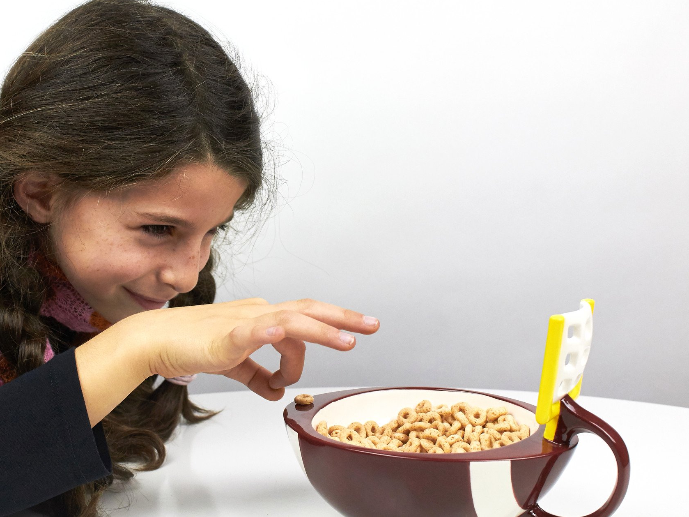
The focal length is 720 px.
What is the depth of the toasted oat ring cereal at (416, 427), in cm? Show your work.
Opposite edges: (398, 428), (430, 425)
True size ≈ 2.9 cm
Size in the image = √((430 - 398)² + (428 - 425)²) = 32 px
Depth = focal length × true size / size in the image = 720 × 2.9 / 32 = 65.2 cm
